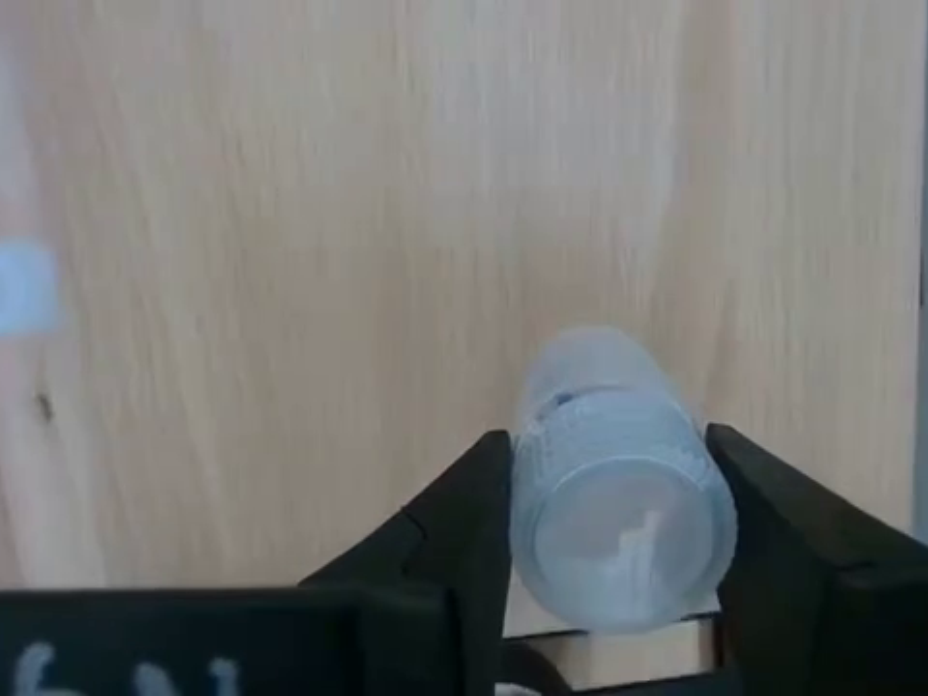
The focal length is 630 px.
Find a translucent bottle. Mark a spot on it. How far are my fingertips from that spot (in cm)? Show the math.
Where the fingertips would meet: at (592, 458), depth ≈ 10.9 cm
Translucent bottle: at (623, 524), depth ≈ 7.6 cm
Ahead = object depth - fingertip depth = 7.6 - 10.9 = -3.3 cm
Right of the fingertips ≈ 0.0 cm
Down from the fingertips ≈ 0.2 cm
Straight-line distance = sqrt(ahead^2 + right^2 + down^2) = sqrt((-3.3)^2 + 0.0^2 + 0.2^2) = 3.3 cm
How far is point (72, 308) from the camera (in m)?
0.131
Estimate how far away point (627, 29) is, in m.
0.140
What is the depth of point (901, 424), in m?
0.160
